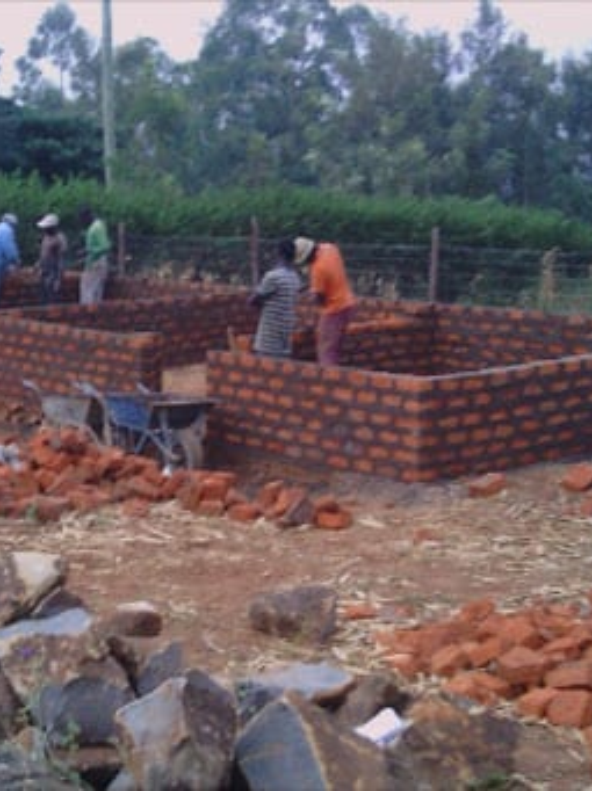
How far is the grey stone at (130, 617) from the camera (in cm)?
544.1
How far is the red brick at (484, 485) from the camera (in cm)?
828.1
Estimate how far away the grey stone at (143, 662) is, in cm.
468.4
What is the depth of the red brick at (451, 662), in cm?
531.1
